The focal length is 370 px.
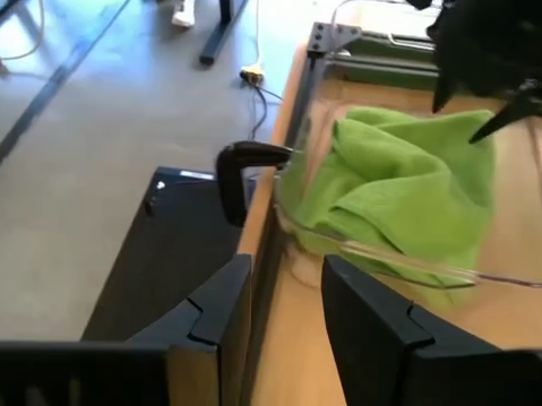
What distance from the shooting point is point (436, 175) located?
0.964ft

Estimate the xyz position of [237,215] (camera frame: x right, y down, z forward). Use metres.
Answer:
(-0.036, 0.013, 0.386)

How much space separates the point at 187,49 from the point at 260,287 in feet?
5.786

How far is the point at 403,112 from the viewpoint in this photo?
0.402 m

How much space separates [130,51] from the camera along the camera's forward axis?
70.09 inches

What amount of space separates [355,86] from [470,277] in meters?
0.246

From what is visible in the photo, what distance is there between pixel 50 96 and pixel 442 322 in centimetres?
191.0

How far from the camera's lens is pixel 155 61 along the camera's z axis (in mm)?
1736

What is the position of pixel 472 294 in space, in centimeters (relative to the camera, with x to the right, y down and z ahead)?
(15.7, 7.2, 29.1)

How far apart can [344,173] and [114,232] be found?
3.561ft

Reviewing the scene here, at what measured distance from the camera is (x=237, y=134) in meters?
1.475

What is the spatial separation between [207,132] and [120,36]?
85.4cm

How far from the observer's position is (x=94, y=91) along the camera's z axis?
1620 mm

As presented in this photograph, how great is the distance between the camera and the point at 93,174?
1355 mm

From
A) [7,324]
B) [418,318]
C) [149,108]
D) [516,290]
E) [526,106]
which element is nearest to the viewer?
[418,318]

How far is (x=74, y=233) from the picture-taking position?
1218 mm

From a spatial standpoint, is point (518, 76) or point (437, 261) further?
point (437, 261)

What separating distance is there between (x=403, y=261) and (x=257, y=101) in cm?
140.5

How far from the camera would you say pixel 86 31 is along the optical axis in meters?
1.877

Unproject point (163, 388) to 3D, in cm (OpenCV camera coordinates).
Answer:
(-1.0, 1.8, 3.5)

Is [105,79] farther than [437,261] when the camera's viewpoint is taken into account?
Yes

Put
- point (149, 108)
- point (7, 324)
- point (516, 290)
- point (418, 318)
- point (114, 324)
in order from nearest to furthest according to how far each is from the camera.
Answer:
point (418, 318) < point (516, 290) < point (114, 324) < point (7, 324) < point (149, 108)

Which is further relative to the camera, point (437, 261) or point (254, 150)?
point (254, 150)
